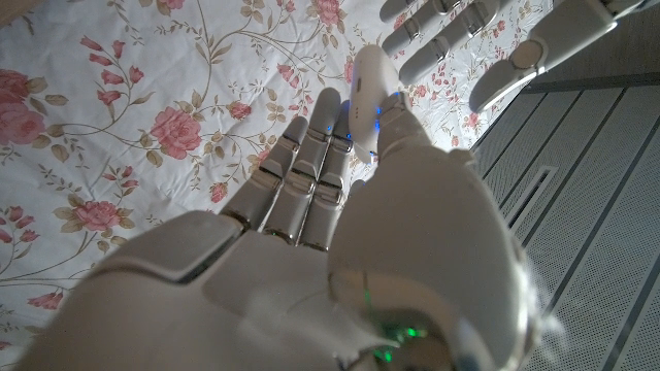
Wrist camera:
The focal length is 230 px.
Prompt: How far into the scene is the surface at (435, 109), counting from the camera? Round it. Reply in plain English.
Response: The surface at (435, 109) sits about 74 centimetres away.

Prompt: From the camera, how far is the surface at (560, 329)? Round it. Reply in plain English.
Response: Maybe 90 centimetres.

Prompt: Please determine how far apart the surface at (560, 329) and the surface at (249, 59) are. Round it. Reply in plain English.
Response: I'd say 137 centimetres.

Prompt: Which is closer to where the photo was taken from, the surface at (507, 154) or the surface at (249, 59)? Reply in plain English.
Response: The surface at (249, 59), by the look of it.

